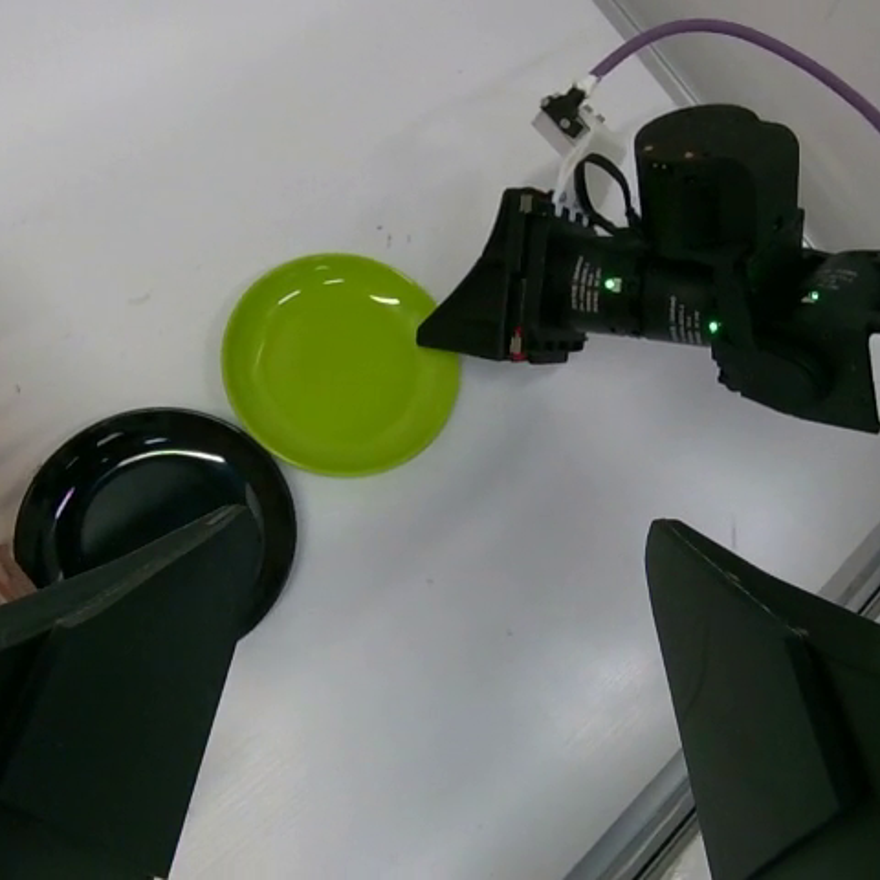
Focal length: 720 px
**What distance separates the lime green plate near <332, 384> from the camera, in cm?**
It's 47.1 cm away.

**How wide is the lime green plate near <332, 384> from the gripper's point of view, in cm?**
Approximately 13.0 cm.

